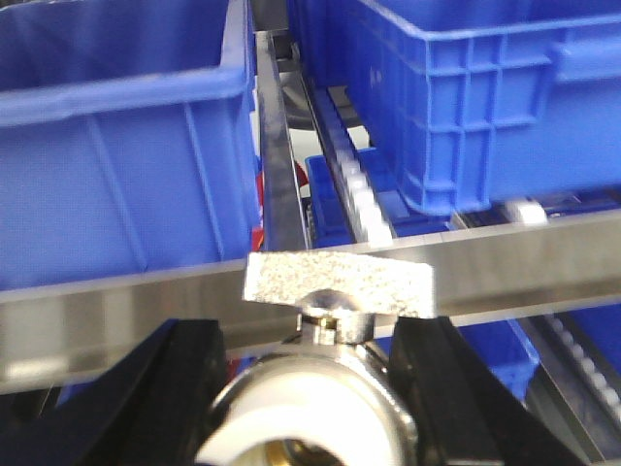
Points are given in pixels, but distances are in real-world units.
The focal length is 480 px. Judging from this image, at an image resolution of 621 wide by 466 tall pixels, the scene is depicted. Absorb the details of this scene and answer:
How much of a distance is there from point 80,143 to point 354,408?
0.293m

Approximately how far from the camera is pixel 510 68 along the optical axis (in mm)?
373

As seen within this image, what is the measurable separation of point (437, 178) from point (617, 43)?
165mm

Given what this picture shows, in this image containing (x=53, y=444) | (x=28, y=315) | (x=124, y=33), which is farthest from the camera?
(x=124, y=33)

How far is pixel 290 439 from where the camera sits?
0.279 feet

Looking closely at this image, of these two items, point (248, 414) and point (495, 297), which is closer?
point (248, 414)

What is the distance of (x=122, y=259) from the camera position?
1.240ft

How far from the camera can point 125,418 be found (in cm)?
7.7

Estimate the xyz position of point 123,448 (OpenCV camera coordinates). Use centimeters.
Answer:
(-2.7, 3.7, 7.3)

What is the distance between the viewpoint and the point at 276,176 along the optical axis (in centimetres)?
50.3

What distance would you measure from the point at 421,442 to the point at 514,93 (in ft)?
1.203

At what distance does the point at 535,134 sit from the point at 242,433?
16.07 inches

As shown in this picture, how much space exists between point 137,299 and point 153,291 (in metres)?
0.015

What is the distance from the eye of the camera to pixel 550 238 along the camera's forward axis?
16.08 inches

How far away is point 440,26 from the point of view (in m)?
0.787

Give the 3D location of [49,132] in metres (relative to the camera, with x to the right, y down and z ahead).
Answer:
(-0.165, -0.051, 0.311)

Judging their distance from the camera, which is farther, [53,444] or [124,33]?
[124,33]

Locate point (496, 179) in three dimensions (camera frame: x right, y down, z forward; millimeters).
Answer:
(177, -28, 436)

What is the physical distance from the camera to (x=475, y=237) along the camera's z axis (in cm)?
40.1

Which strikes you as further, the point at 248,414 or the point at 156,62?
the point at 156,62

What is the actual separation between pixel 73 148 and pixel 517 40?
1.079ft

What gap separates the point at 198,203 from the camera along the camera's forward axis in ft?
1.185

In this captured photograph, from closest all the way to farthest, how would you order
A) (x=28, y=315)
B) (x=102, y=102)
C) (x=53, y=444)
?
(x=53, y=444)
(x=102, y=102)
(x=28, y=315)
